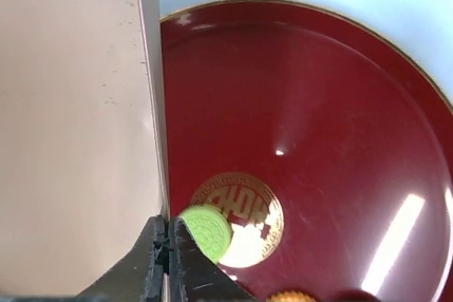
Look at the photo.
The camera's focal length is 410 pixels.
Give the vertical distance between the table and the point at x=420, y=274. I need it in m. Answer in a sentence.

It's 0.000 metres up.

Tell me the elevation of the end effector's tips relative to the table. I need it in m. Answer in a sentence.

The drop is 0.162 metres.

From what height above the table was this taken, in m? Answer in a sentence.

It's 0.298 metres up.

